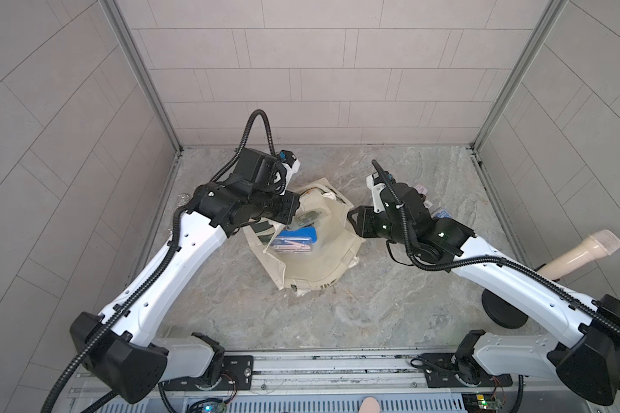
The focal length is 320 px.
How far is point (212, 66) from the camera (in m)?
0.995
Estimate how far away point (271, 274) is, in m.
0.764
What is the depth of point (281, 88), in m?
1.060
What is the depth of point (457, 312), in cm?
82.9
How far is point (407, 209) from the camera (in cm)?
55.9
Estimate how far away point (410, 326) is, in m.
0.809
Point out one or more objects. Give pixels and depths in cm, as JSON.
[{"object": "beige oval button", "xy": [370, 409], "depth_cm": 68.0}]
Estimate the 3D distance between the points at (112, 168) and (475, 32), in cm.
110.4
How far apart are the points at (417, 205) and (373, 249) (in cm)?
43.3
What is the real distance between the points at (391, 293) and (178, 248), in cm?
62.2
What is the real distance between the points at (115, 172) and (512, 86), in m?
1.237
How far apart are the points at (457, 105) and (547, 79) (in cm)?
27.1
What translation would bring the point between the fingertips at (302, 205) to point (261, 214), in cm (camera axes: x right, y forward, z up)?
-7.0, -13.6, -0.2
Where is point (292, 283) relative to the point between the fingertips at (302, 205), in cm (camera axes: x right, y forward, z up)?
-2.4, 1.9, -18.6
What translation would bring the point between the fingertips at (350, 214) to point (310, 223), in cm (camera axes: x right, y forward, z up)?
-10.0, 18.7, -5.2
